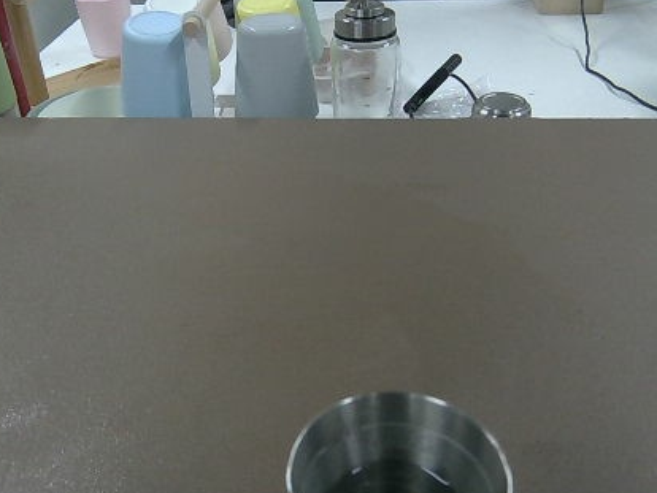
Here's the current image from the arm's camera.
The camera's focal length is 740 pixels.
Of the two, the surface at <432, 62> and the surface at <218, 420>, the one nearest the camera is the surface at <218, 420>.
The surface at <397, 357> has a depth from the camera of 35.7 centimeters.
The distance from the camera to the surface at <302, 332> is 37.3 centimeters.
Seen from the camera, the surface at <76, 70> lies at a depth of 94.0 centimeters.
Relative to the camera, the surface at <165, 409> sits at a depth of 33.2 centimeters.
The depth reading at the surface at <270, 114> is 61.3 centimeters.
